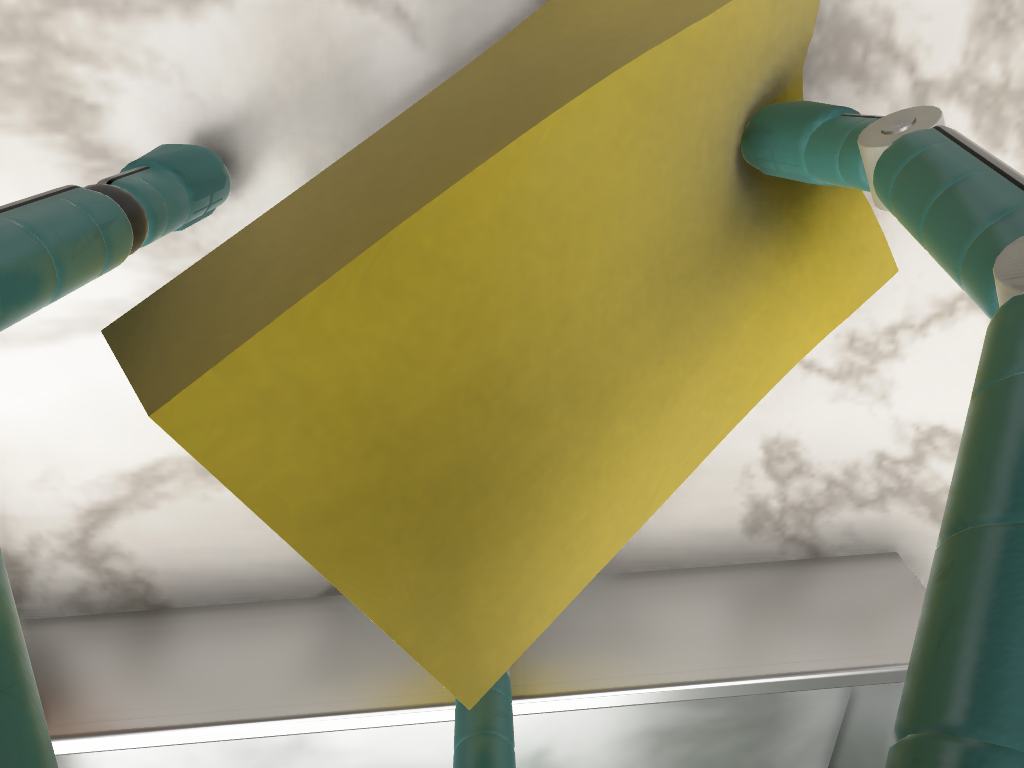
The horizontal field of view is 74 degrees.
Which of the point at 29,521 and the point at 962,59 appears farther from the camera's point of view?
the point at 29,521

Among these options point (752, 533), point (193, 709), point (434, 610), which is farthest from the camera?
point (752, 533)

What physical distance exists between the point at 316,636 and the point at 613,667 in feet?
0.299

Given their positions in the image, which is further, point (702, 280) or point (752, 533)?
point (752, 533)

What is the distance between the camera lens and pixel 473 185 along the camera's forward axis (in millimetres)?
95

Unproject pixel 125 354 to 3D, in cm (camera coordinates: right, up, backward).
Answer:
(-5.4, 0.4, -9.5)

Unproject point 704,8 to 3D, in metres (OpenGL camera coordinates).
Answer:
(0.032, 0.062, -0.113)

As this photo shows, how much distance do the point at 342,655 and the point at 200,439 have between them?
0.142m

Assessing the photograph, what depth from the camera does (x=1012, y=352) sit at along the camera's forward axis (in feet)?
0.228

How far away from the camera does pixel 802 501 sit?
222 millimetres

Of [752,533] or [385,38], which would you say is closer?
[385,38]

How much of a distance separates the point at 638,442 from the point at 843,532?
130mm

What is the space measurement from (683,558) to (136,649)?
6.92 inches

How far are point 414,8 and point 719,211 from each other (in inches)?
3.11

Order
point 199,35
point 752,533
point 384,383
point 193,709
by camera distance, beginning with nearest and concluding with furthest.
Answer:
point 384,383, point 199,35, point 193,709, point 752,533

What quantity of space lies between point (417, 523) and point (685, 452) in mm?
66

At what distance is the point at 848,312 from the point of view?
0.158 m

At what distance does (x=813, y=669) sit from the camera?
19.5 cm

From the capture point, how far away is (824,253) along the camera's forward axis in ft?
0.502

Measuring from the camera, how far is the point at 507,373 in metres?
0.112

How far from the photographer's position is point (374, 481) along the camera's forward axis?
4.06 inches

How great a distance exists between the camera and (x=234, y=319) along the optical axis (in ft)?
0.294

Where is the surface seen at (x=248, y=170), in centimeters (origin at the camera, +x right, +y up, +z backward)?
(-6.2, 5.0, -16.1)
